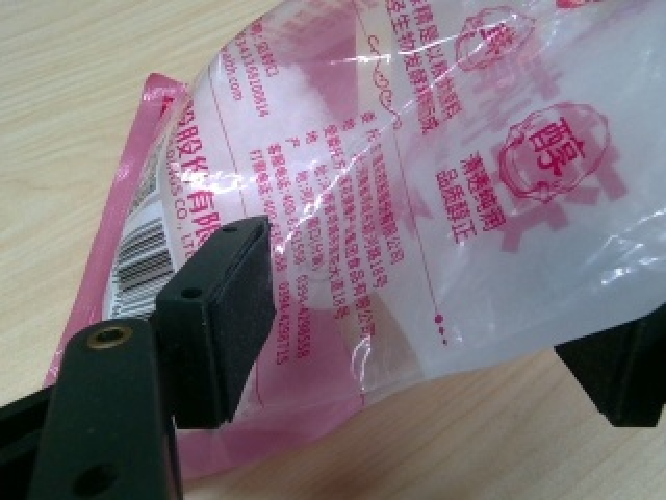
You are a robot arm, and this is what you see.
does the bag near x=475, y=178 sit further than 150 millimeters away from the lens
A. No
B. Yes
A. No
what's the real distance the bag near x=475, y=178 to pixel x=257, y=251
A. 17 millimeters
B. 27 millimeters
C. 43 millimeters
D. 70 millimeters
C. 43 millimeters
Along the viewing direction, how far away is pixel x=444, y=217?
A. 81 millimeters
B. 57 millimeters
A. 81 millimeters
what is distance of pixel x=284, y=476 to the camera
A. 126 millimeters
B. 224 millimeters
A. 126 millimeters
If you measured straight from pixel x=567, y=432 to pixel x=465, y=290 with a ruler, what would you get?
A. 81 millimeters
B. 128 millimeters
A. 81 millimeters
What is the direct line distance between pixel x=444, y=217 and pixel x=298, y=117?
A. 19 millimeters
B. 66 millimeters
C. 29 millimeters
D. 44 millimeters
D. 44 millimeters
